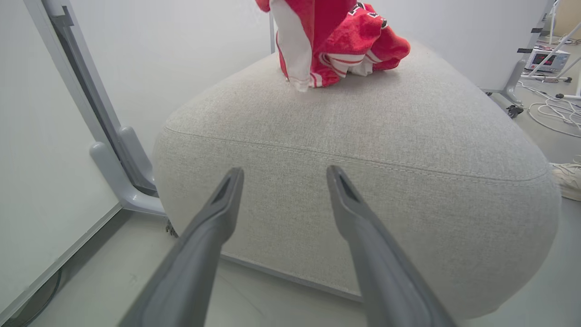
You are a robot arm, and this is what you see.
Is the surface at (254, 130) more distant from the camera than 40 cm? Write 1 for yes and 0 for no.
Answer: 0
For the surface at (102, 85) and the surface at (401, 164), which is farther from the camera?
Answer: surface at (102, 85)
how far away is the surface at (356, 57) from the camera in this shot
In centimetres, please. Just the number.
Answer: 30.4
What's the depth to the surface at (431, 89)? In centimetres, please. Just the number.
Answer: 32.7
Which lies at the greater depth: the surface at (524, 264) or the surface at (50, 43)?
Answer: surface at (50, 43)
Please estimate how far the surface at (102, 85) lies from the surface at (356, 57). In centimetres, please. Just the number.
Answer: 54.3
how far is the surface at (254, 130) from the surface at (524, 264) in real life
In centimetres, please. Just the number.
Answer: 33.7
